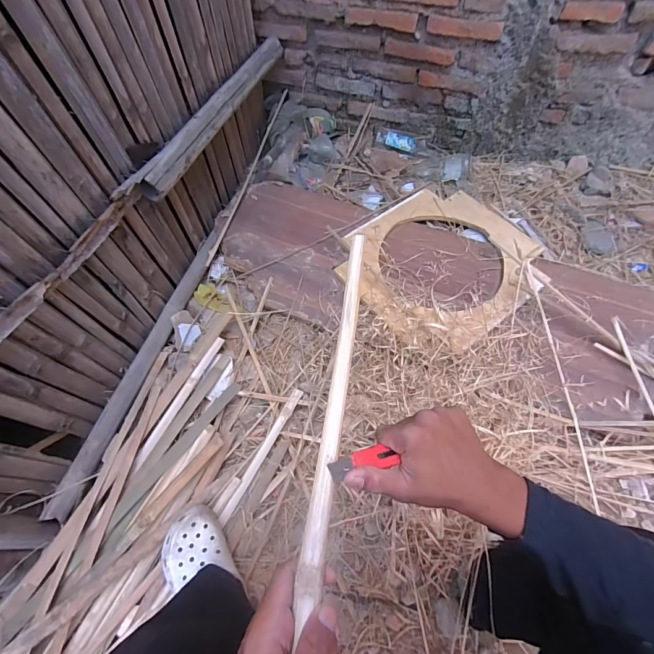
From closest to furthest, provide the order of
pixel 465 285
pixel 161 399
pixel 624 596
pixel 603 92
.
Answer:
pixel 624 596, pixel 161 399, pixel 465 285, pixel 603 92

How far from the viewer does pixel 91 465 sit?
704 mm

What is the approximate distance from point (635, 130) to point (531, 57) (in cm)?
40.3

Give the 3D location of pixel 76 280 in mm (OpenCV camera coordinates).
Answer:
(-472, -88, 666)

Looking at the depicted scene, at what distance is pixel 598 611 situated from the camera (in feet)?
0.890

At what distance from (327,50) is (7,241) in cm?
106.3

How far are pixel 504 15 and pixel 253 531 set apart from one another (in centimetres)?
135.9

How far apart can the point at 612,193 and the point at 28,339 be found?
154.3 cm

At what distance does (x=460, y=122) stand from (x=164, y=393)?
1.194 m

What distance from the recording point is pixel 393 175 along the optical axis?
1182 millimetres

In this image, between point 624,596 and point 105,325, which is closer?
point 624,596

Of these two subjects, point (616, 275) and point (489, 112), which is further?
point (489, 112)

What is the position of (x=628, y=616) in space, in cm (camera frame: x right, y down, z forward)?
(22.1, 21.3, 26.0)

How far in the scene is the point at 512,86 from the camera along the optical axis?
3.386 feet

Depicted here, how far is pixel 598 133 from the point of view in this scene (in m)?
1.082

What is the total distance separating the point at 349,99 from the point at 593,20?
67.5 centimetres

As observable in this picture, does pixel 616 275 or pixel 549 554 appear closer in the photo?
pixel 549 554

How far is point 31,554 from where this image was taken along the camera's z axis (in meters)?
0.624

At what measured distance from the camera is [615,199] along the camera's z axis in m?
1.089

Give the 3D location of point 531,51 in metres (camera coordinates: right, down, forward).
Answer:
(0.554, -0.747, 0.960)

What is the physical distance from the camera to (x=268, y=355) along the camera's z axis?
87.1 cm

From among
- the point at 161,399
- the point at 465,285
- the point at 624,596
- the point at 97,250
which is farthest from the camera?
the point at 465,285

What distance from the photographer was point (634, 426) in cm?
72.9
